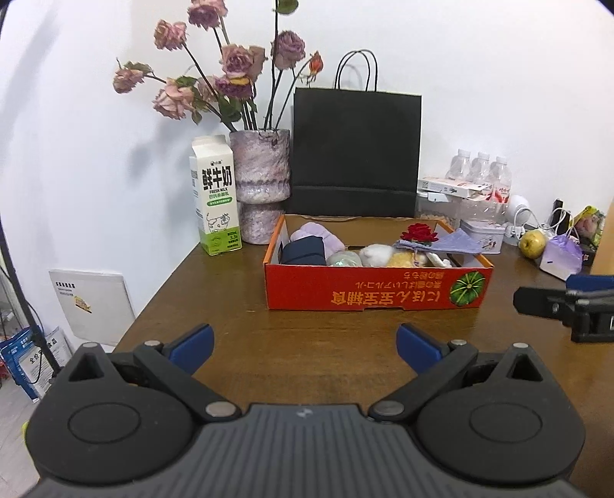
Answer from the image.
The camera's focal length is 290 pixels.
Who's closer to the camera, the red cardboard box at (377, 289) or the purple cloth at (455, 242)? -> red cardboard box
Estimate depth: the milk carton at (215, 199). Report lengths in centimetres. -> 51.9
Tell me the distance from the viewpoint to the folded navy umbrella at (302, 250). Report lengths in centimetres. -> 45.3
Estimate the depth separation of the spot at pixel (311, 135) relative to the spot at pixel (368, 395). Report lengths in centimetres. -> 26.3
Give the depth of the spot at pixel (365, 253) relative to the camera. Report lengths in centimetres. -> 46.5
